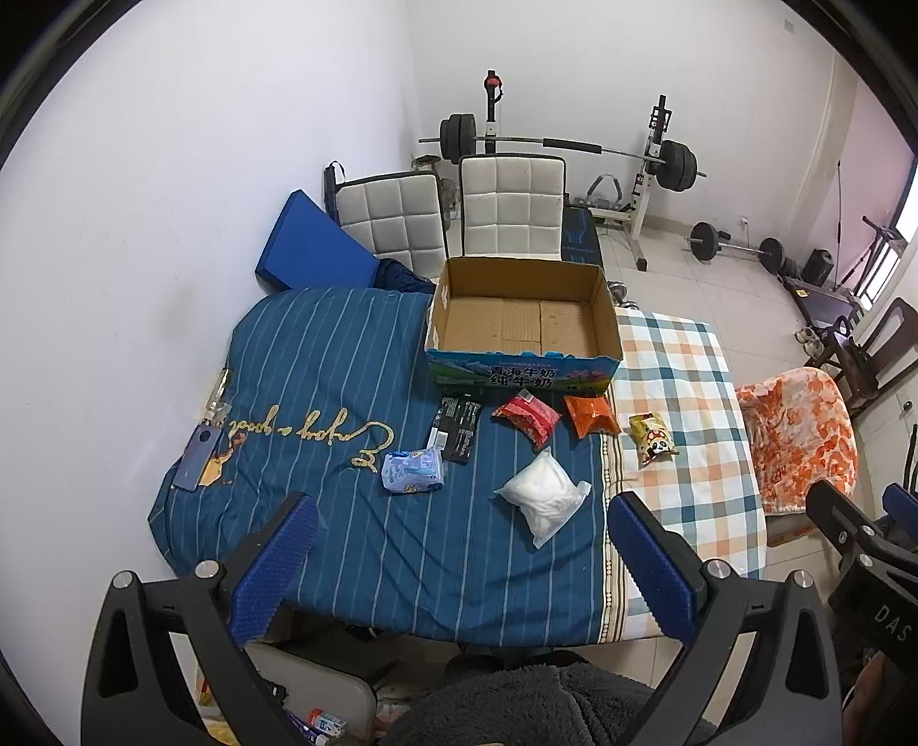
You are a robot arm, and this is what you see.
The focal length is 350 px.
1. Find a red pack and give the pixel.
(528, 416)
2. What gripper opening do I need for the black pack? Tell me briefly.
The black pack: about 7.2 centimetres.
3. Point to a white bag, then give the depth in cm.
(544, 496), 47.3 centimetres
